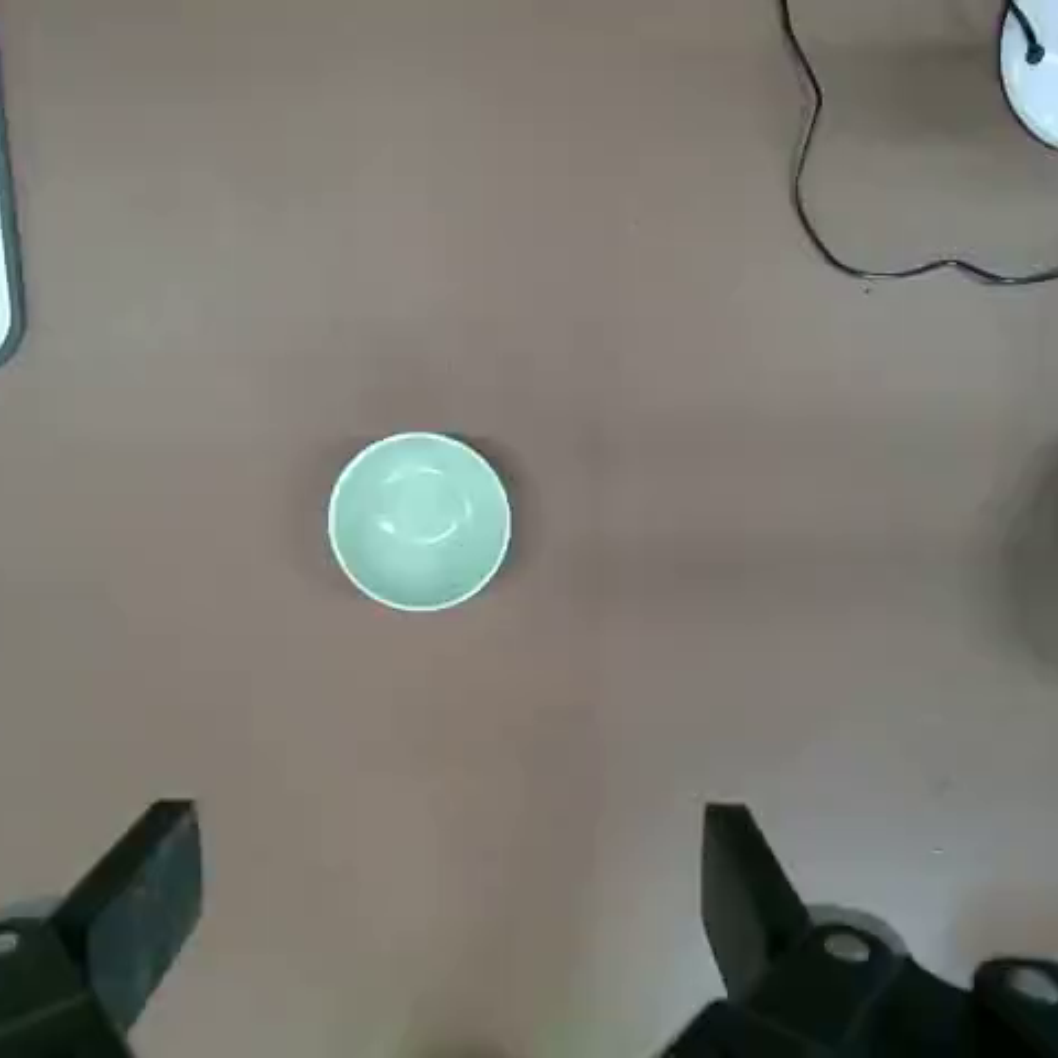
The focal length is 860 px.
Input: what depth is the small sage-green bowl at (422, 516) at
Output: ~59.9 centimetres.
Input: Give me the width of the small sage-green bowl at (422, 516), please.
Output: ~12.5 centimetres.
